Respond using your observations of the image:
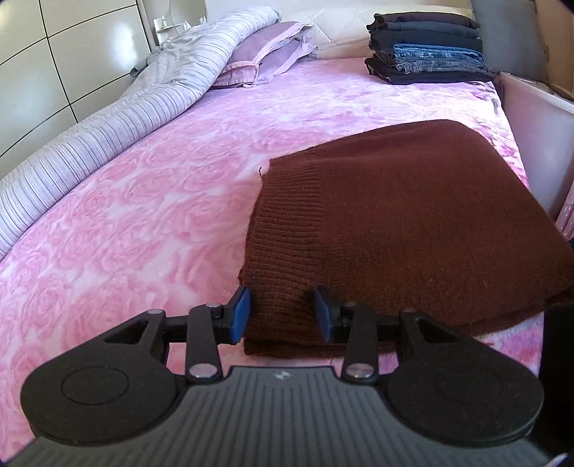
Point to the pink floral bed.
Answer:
(161, 187)

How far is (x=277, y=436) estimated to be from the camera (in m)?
0.04

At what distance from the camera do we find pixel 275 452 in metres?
0.04

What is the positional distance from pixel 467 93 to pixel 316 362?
648 mm

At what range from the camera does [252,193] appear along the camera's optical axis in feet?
0.98

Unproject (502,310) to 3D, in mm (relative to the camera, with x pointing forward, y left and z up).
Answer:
(106, -124, -44)

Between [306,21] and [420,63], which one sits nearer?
[420,63]

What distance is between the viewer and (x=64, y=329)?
0.20 m

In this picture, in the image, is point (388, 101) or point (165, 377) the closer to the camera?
point (165, 377)

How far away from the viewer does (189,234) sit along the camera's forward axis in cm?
26.8

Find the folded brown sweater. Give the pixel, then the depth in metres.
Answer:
(412,223), 0.160 metres

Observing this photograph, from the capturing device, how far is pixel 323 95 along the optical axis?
0.56 m

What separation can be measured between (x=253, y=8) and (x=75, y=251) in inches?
42.86

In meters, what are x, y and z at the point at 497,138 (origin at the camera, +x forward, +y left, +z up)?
(0.294, -0.334, 0.143)

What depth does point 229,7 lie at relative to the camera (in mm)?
1197

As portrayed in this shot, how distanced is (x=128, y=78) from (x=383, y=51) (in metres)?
1.82

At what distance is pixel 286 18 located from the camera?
36.79 inches

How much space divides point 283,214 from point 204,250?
9.1 cm

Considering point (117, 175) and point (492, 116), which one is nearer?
point (492, 116)
